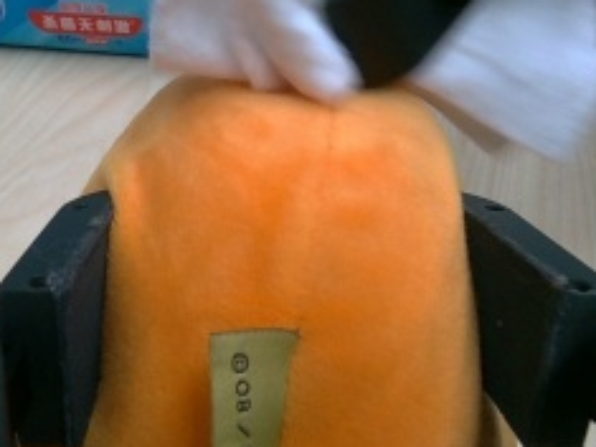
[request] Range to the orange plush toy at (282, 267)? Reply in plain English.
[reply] Seen from the camera, the orange plush toy at (282, 267) lies at a depth of 74 millimetres.
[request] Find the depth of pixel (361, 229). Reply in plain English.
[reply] The distance between the lens and pixel (361, 229) is 77 millimetres.
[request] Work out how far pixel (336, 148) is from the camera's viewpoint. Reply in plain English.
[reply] In camera coordinates, pixel (336, 148) has a depth of 77 millimetres.
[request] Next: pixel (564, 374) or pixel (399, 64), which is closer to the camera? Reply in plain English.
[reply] Between pixel (399, 64) and pixel (564, 374), the nearer to the camera turns out to be pixel (564, 374).
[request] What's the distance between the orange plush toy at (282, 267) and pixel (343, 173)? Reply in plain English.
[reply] The segment joining the orange plush toy at (282, 267) and pixel (343, 173) has a length of 15 millimetres.
